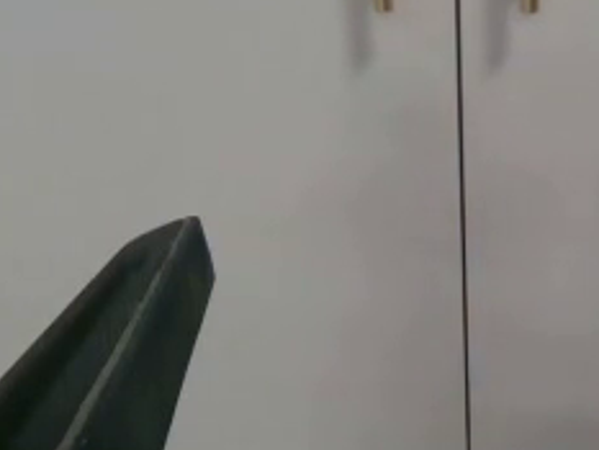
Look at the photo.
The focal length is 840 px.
Query: I'd like the distance from the camera to the cabinet doors at <479, 189>. Answer in a sentence.
Result: The camera sees the cabinet doors at <479, 189> at a depth of 55.9 centimeters.
Query: Camera-to-pixel <430, 68> range? Answer in a sentence.
Result: The range from the camera to pixel <430, 68> is 51.6 centimeters.
Query: Looking at this photo, what's the depth of pixel <62, 60>? Answer in a sentence.
Result: In this image, the depth of pixel <62, 60> is roughly 56.4 centimeters.
Query: Tell me the distance from the camera to pixel <458, 338>. Answer in a sentence.
Result: The distance from the camera to pixel <458, 338> comes out to 64.3 centimeters.
